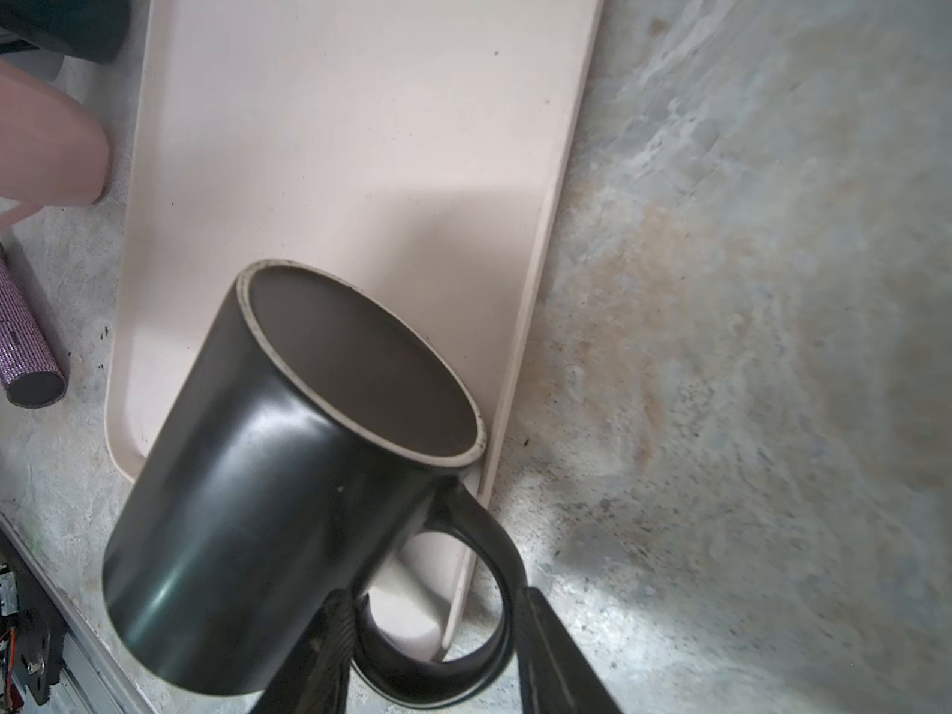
<question>Applying a synthetic depth-of-field filter focused right near the lens, which would lose more detail, the black mug or the glittery purple microphone?</question>
<answer>The glittery purple microphone</answer>
<question>From the viewpoint of someone looking back toward the camera, is the black mug left of the glittery purple microphone?</question>
<answer>Yes</answer>
<question>Looking at a see-through print of this image from the printed side, is the black mug to the right or left of the glittery purple microphone?</question>
<answer>Right</answer>
<question>Does reaching the glittery purple microphone with the camera take a longer move than reaching the black mug?</question>
<answer>Yes</answer>
